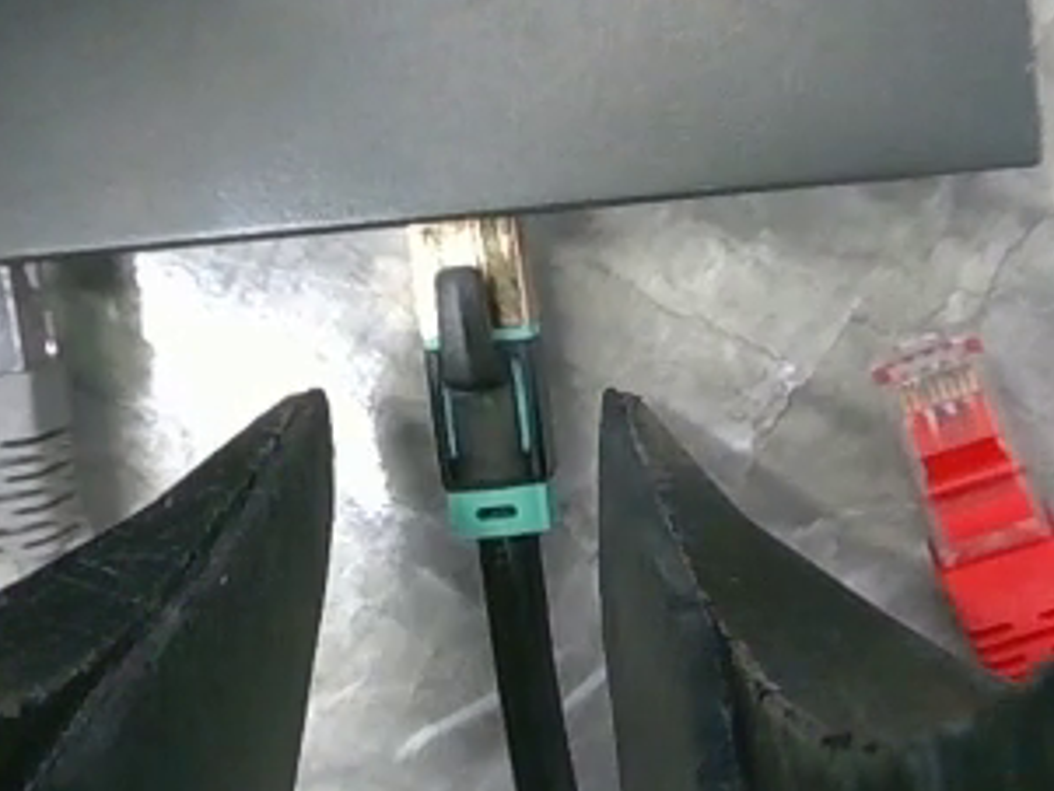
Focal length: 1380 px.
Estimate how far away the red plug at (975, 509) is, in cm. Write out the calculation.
Actual size ≈ 1.1 cm
Edges: (929, 525), (1032, 490)
Size in pixels = √((1032 - 929)² + (525 - 490)²) = 109 px
Depth = focal length × actual size / size in pixels = 1380 × 1.1 / 109 = 13.9 cm
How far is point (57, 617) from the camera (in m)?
0.088
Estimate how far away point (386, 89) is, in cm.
13.7
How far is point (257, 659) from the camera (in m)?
0.111
